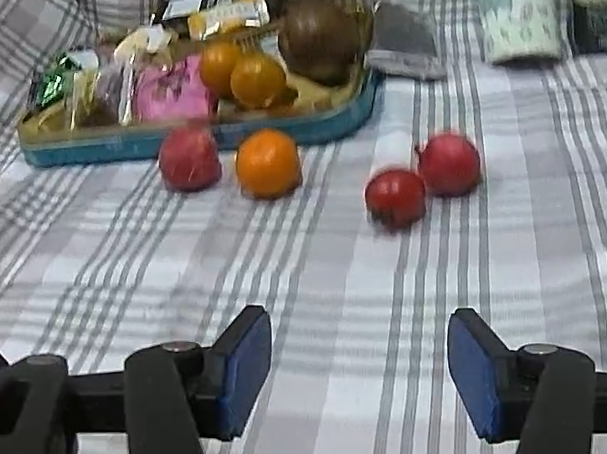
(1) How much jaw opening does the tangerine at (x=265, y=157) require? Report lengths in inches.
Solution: I'd put it at 1.6 inches.
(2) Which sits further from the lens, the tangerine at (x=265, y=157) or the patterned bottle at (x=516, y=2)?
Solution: The farther one is the patterned bottle.
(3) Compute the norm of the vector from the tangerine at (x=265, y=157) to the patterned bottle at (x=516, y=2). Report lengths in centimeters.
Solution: It's about 23.5 centimeters.
